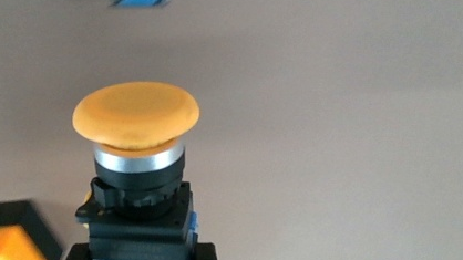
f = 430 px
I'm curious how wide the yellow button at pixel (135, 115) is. Best guess: 0.039 m.
